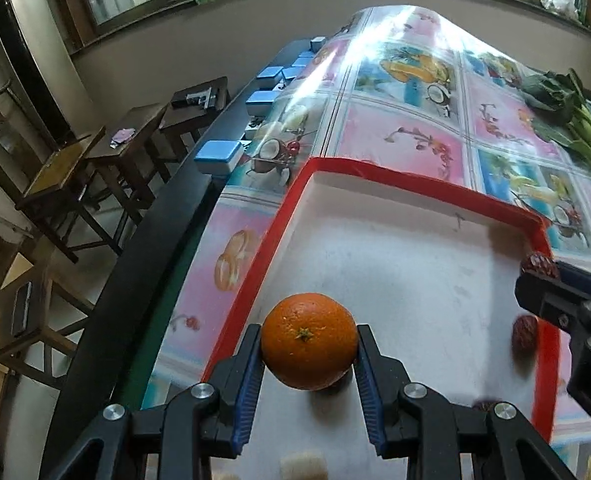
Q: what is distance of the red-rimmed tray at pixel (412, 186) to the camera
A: 0.224 m
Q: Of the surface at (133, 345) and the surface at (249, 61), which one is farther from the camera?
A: the surface at (249, 61)
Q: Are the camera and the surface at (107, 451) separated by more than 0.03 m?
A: yes
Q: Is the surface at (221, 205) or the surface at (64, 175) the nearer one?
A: the surface at (221, 205)
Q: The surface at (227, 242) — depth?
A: 0.238 m
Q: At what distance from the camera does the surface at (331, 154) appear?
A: 0.270 m
